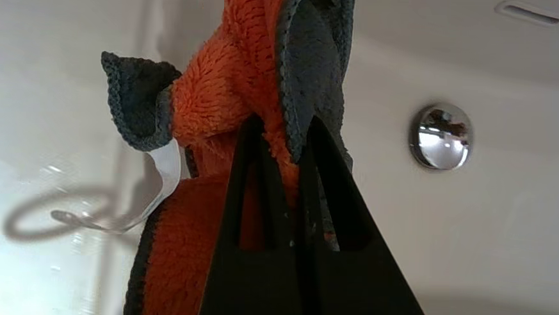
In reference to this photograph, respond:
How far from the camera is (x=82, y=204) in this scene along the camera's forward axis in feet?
0.897

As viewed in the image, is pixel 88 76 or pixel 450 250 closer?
pixel 88 76

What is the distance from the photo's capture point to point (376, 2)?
1.236 feet

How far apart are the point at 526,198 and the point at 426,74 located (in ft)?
0.598

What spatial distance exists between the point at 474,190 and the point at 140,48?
0.375 meters

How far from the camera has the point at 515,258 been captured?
1.571ft

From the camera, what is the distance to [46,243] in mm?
265

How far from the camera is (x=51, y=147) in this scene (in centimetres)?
26.6

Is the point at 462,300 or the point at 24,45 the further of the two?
the point at 462,300

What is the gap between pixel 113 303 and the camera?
0.918 ft

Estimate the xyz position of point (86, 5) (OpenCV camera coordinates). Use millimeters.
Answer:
(-135, -106, 277)

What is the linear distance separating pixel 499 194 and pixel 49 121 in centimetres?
45.1

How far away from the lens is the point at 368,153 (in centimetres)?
41.8

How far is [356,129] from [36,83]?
11.00 inches

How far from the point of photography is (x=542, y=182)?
491 mm

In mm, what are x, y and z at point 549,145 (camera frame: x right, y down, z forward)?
(302, -13, 493)

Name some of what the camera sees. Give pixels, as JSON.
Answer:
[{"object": "towel", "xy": [256, 34]}]
